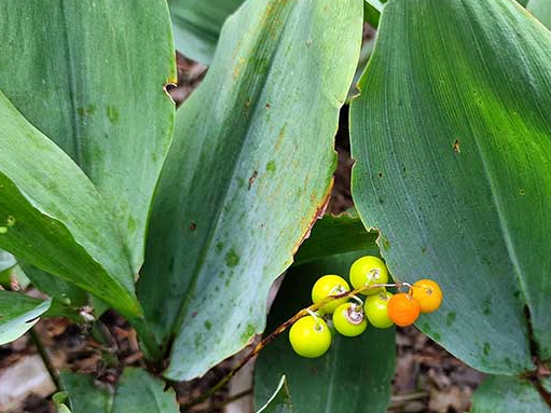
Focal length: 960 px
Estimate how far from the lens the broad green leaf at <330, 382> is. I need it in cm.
30.6 cm
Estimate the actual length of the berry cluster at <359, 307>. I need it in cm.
4.0 cm
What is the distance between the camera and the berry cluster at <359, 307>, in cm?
25.5 cm
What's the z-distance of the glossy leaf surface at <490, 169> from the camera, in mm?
261 mm
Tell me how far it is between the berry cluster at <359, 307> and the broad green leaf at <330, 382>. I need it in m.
0.058 m
